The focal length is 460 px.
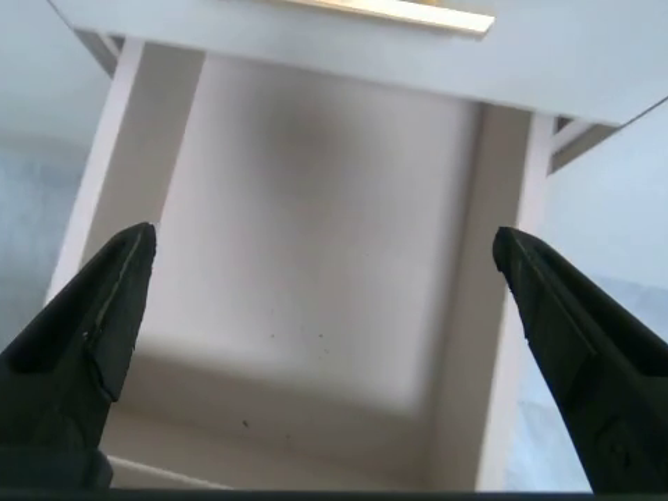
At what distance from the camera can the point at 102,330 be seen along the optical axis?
0.084 meters

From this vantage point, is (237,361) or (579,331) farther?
(237,361)

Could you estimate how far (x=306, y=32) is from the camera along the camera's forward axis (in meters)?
0.274

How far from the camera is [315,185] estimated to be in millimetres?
486

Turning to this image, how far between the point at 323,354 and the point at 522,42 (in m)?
0.320

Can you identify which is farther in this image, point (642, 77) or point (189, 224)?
point (189, 224)

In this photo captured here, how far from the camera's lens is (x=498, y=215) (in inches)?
14.76

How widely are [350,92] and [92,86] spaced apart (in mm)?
258

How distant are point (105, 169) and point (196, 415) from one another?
10.03 inches

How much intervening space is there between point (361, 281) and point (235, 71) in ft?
0.882

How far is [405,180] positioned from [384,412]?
9.32 inches

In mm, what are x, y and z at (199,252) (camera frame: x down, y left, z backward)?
(2, 143, -475)

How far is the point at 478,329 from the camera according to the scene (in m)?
0.374

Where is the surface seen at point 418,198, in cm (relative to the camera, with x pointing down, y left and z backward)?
(-5.4, -8.6, -48.1)

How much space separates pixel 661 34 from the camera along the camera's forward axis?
24.0 centimetres

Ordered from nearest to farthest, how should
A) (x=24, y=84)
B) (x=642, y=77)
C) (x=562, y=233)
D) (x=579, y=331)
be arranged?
(x=579, y=331), (x=642, y=77), (x=24, y=84), (x=562, y=233)

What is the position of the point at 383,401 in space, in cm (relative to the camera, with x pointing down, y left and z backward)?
(14.9, -4.8, -45.5)

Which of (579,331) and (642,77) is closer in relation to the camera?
(579,331)

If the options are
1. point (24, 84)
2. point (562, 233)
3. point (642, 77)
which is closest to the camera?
point (642, 77)

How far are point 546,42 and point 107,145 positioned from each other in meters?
0.331

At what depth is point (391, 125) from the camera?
49.2cm

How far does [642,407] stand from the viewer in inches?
3.01

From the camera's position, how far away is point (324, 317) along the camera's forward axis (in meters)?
0.467
